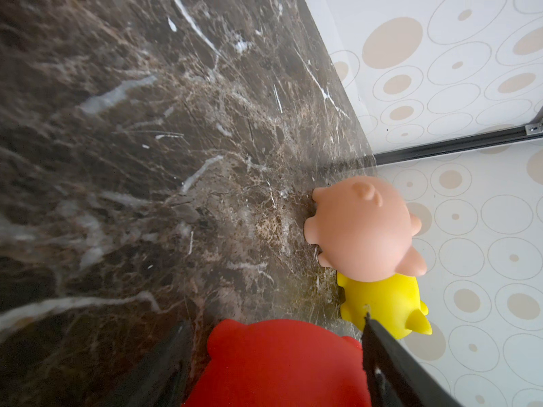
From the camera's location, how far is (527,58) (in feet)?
1.453

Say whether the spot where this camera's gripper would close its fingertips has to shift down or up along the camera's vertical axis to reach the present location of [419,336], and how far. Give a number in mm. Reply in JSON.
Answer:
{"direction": "down", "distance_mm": 319}

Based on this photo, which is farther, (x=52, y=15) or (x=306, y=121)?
(x=306, y=121)

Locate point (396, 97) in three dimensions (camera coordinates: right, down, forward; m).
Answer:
(0.313, -0.247, 0.563)

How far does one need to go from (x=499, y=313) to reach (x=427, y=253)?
20.4cm

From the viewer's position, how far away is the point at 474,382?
1.932ft

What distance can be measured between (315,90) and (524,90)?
562mm

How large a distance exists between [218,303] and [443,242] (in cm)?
78.1

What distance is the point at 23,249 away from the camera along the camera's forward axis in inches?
3.04

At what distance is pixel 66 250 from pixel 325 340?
0.112 m

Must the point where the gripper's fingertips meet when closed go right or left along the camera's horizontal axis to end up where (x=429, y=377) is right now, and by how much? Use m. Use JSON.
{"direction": "right", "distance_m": 0.043}

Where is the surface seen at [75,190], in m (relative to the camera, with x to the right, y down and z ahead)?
(-0.077, -0.005, 0.090)

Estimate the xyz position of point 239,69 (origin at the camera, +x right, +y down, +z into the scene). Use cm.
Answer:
(-2.5, -10.2, 18.4)

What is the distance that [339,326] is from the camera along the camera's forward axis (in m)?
0.329

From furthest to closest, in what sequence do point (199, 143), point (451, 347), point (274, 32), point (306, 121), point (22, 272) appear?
point (451, 347), point (306, 121), point (274, 32), point (199, 143), point (22, 272)

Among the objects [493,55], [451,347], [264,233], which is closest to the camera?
[264,233]

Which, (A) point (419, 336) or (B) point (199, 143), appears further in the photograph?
(A) point (419, 336)

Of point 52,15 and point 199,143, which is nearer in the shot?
point 52,15

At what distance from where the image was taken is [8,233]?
0.245 feet

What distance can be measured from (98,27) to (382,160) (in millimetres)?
857

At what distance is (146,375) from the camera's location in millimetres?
66

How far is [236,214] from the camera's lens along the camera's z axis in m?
0.167

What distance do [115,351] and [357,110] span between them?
2.170 ft

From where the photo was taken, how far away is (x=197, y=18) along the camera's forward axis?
150mm

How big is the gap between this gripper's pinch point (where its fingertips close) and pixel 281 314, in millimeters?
119

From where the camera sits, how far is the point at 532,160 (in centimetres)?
61.9

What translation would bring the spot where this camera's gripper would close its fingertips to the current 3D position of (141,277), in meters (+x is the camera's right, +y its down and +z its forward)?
(-0.063, -0.018, 0.013)
